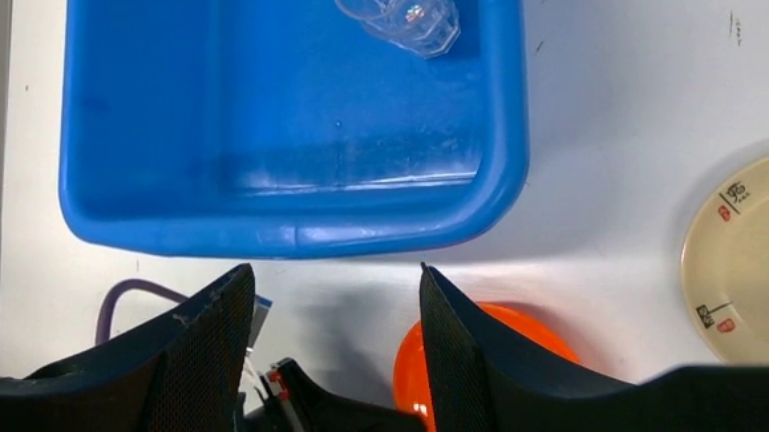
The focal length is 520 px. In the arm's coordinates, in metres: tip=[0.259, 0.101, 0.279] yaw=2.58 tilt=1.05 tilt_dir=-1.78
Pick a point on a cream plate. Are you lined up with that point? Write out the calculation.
Cream plate: at (725, 249)
Where the gripper would land if lowered vertically: (540, 262)
Offset right in the image ≈ 0.110 m
Offset up in the image ≈ 0.009 m
Image right, in the arm's axes = (cos(yaw), sin(yaw)) = (cos(2.58), sin(2.58)) = (-0.846, 0.533)
Image up, in the arm's axes = (-sin(yaw), cos(yaw)) = (-0.533, -0.846)
Move = offset right × image right + offset up × image up = 0.110 × (-0.846, 0.533) + 0.009 × (-0.533, -0.846) = (-0.098, 0.051) m
New position = tip + move = (0.259, 0.101) + (-0.098, 0.051) = (0.161, 0.152) m
Distance to move = √((-0.098)² + 0.051²) = 0.110 m
Lined up (within 0.02 m)? 0.110 ≥ 0.02, so no
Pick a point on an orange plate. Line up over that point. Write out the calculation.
Orange plate: at (411, 366)
Where the gripper would land if lowered vertically: (540, 262)
Offset right in the image ≈ -0.099 m
Offset up in the image ≈ -0.083 m
Image right, in the arm's axes = (cos(yaw), sin(yaw)) = (cos(2.58), sin(2.58)) = (-0.846, 0.533)
Image up, in the arm's axes = (-sin(yaw), cos(yaw)) = (-0.533, -0.846)
Move = offset right × image right + offset up × image up = -0.099 × (-0.846, 0.533) + (-0.083) × (-0.533, -0.846) = (0.128, 0.017) m
New position = tip + move = (0.259, 0.101) + (0.128, 0.017) = (0.387, 0.118) m
Distance to move = √(0.128² + 0.017²) = 0.129 m
Lined up before the move (within 0.02 m)? 0.129 ≥ 0.02, so no
